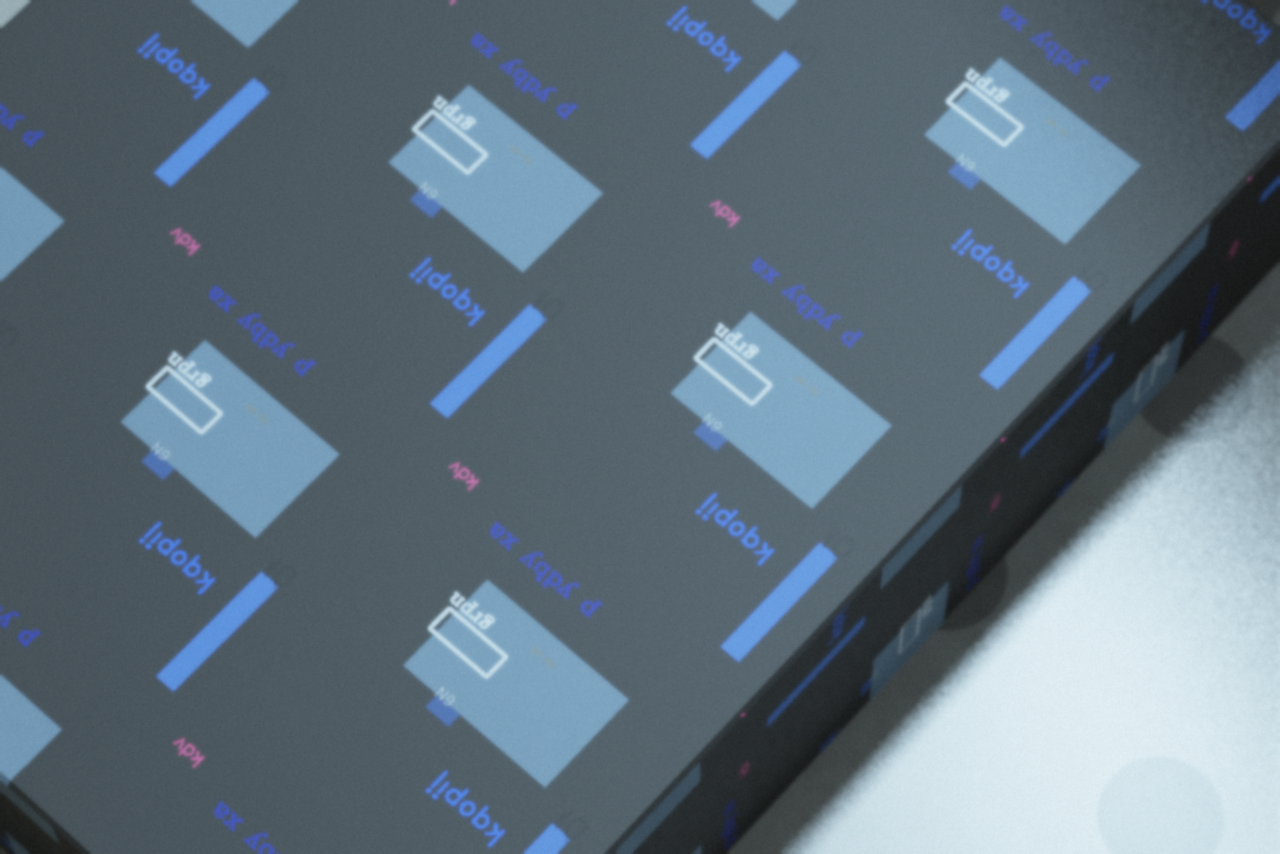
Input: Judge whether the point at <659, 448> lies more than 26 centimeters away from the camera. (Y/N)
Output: Y
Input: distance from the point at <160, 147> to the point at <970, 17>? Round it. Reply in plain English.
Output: The straight-line distance between the point at <160, 147> and the point at <970, 17> is 12 centimeters.
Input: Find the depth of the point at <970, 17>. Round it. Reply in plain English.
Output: The image puts the point at <970, 17> at a depth of 64 centimeters.
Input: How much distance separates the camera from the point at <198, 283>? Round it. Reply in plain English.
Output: The point at <198, 283> appears at a camera distance of 62 centimeters.
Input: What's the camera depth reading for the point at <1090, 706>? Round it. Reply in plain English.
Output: Along the camera's viewing axis, the point at <1090, 706> is 65 centimeters out.
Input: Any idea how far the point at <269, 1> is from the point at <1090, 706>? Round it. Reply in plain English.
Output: The real-world distance between the point at <269, 1> and the point at <1090, 706> is approximately 16 centimeters.
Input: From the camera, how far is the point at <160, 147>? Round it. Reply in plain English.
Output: In camera coordinates, the point at <160, 147> has a depth of 63 centimeters.
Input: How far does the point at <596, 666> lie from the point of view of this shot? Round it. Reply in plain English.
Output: From the viewpoint of this photo, the point at <596, 666> is 60 centimeters away.
